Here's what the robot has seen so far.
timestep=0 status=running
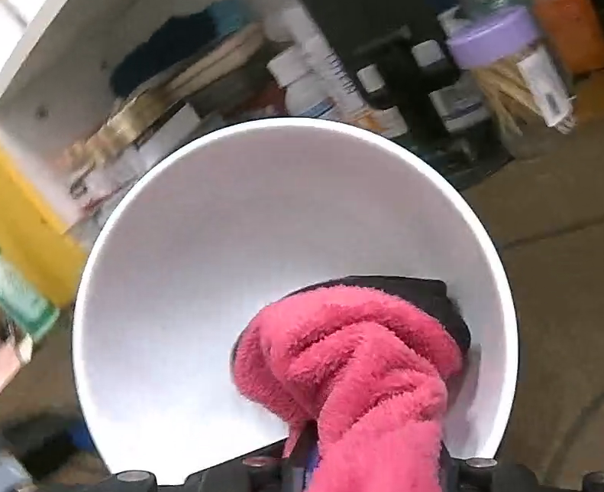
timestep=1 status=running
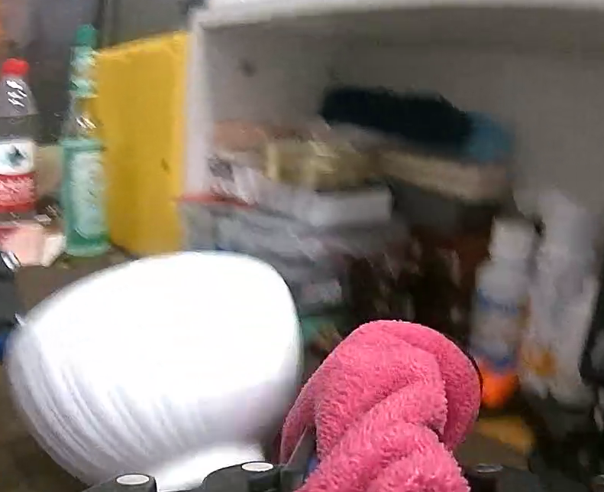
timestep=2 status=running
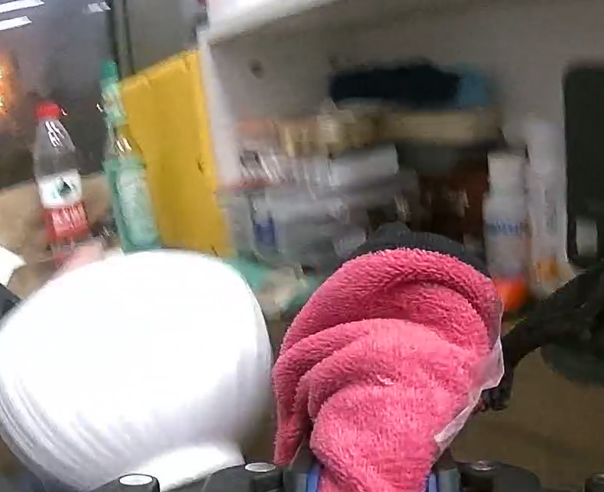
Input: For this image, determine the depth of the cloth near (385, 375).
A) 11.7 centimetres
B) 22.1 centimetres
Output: A
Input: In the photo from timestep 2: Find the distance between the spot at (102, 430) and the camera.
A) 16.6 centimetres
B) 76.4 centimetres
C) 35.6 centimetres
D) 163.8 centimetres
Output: A
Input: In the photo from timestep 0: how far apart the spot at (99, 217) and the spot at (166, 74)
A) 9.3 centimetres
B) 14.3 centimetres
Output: B
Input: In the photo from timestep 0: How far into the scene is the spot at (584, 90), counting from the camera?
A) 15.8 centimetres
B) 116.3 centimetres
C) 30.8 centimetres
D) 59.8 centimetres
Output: C
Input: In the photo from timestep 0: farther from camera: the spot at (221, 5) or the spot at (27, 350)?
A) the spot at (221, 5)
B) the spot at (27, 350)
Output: B
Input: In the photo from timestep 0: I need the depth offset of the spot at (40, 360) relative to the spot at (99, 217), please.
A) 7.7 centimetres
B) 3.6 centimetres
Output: A
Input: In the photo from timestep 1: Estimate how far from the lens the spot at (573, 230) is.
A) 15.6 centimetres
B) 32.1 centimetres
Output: B
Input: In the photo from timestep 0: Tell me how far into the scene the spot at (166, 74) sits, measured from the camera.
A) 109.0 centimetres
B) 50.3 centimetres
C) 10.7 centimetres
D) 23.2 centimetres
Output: B
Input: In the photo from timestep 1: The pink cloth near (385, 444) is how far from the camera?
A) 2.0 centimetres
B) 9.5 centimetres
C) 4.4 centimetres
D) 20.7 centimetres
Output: B
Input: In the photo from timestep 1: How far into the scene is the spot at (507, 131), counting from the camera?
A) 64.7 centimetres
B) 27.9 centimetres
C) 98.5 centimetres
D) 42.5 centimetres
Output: D
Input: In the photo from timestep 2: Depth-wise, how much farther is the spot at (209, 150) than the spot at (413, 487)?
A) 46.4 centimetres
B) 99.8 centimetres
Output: A
